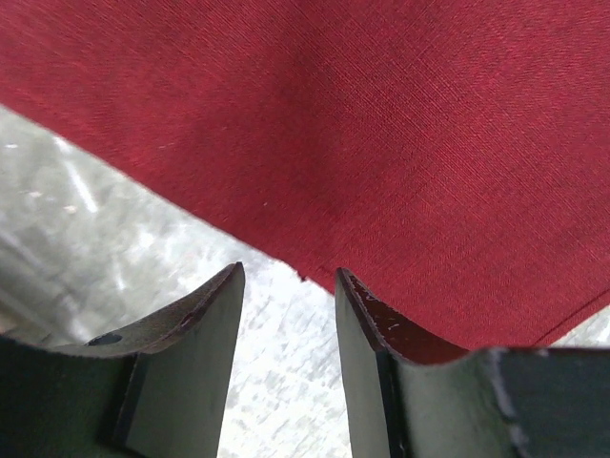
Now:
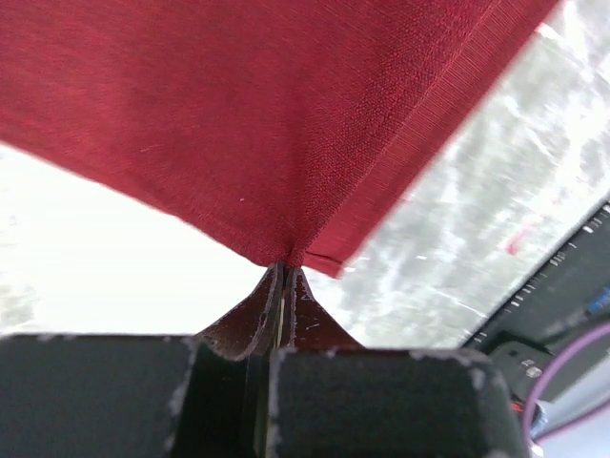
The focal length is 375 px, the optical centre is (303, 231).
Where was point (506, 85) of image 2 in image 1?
out of view
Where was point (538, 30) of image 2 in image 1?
out of view
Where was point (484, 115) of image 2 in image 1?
out of view
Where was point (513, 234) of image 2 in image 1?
out of view
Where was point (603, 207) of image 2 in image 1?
out of view
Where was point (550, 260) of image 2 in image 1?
out of view
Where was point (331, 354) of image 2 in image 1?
on the gripper
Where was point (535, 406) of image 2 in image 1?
out of view
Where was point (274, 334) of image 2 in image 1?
on the gripper
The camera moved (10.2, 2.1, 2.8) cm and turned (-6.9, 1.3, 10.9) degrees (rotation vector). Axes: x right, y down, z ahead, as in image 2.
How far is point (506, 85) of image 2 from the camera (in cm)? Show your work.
Match in image 1: out of view, so can't triangulate
Depth: about 17.5 cm
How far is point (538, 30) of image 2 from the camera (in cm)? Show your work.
Match in image 1: out of view, so can't triangulate
Depth: about 16.1 cm
